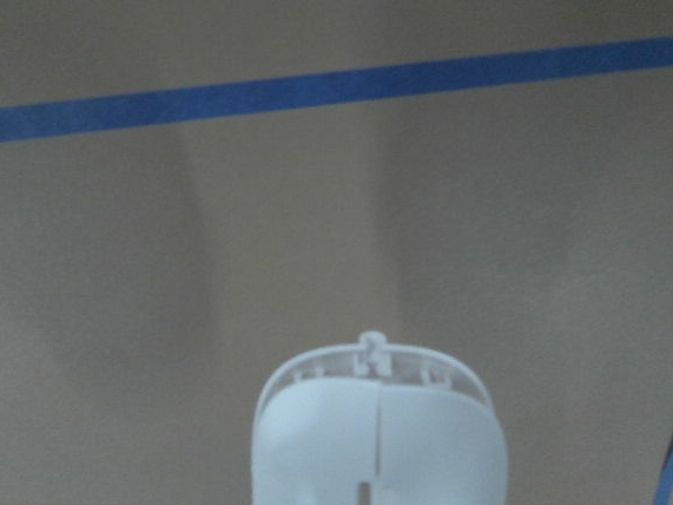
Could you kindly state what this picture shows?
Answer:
The picture shows a mostly bare brownish-grey surface marked with blue strips resembling tape, with a white, rounded two-part item at the bottom edge.
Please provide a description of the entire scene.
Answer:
A plain brownish-grey surface fills most of the view, with a long blue strip resembling tape running across its upper part and a small piece of blue at the lower right edge. A white, rounded two-part item, which appears to be the gripper, is visible at the bottom. Soft shadows fall across the surface, and the image is somewhat blurry.
I need to know which is nearer the camera, the point seen at column 378, row 445 or the surface at column 513, row 295.
Answer:
the point seen at column 378, row 445
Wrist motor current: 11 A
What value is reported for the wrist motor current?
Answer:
The wrist motor current is reported as 11 A.
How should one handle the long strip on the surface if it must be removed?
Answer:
Peel it slowly from one end.
